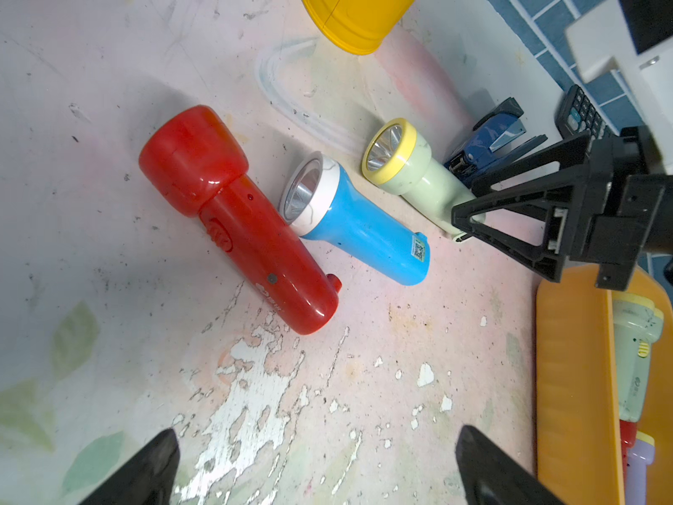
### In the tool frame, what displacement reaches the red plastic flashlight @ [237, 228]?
Move 0.040 m left, 0.041 m up and 0.074 m forward.

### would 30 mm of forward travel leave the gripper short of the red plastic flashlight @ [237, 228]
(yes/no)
yes

